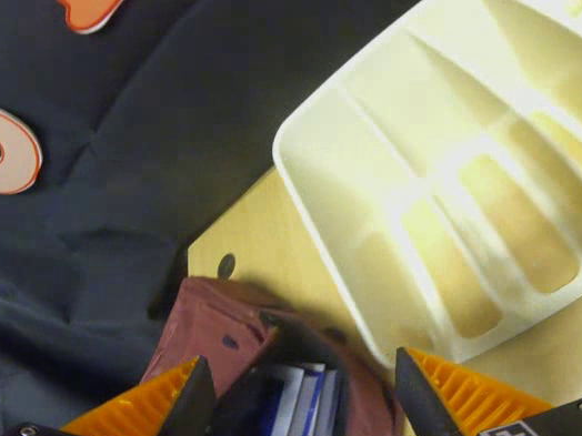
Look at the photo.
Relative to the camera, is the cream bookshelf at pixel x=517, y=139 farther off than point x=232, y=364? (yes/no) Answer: no
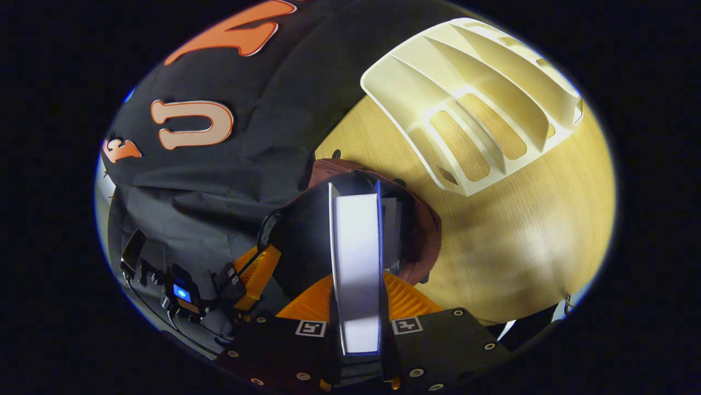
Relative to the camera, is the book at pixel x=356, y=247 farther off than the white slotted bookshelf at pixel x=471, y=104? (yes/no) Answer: no
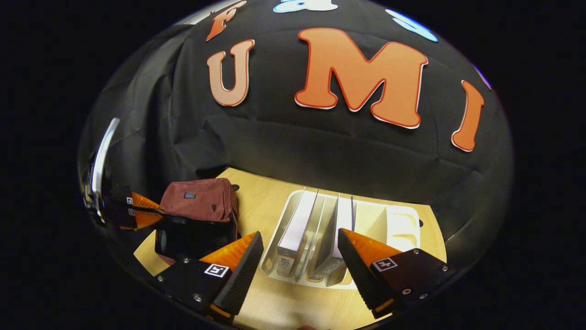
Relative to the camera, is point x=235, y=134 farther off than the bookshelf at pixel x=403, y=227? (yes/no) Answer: yes
